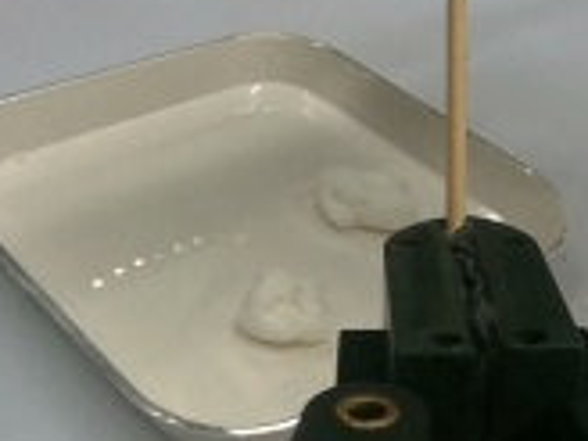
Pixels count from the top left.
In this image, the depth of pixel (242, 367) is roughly 19.9 centimeters.
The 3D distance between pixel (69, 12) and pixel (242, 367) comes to 20.7 centimeters.
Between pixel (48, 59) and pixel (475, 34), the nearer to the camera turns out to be pixel (48, 59).
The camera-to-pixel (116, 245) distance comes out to 23.0 centimeters.
